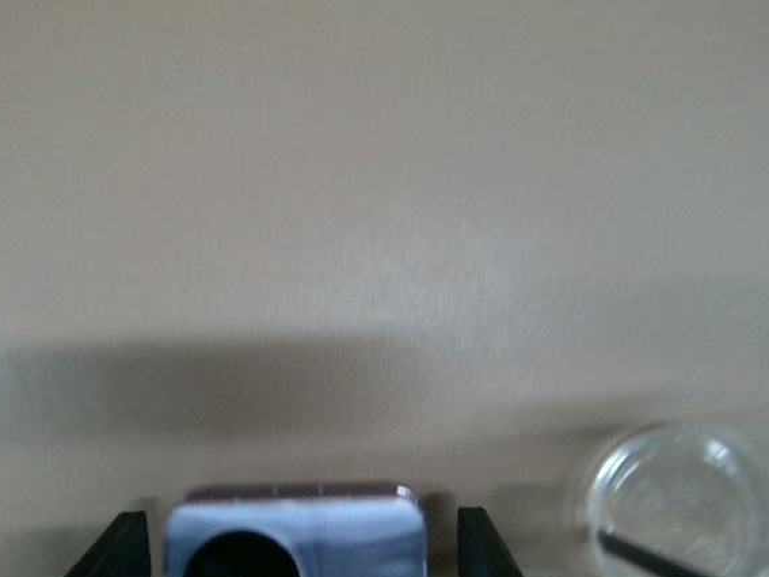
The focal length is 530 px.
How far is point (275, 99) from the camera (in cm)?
16.7
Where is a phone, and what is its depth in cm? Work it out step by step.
Location: (294, 570)
Edges: (164, 567), (425, 567)
Apparent span = 425 - 164 = 261 px
Physical span: about 7.3 cm
Distance from the camera = focal length * physical span / apparent span = 530 * 7.3 / 261 = 14.8 cm
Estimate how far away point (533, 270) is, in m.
0.167
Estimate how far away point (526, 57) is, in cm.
17.1
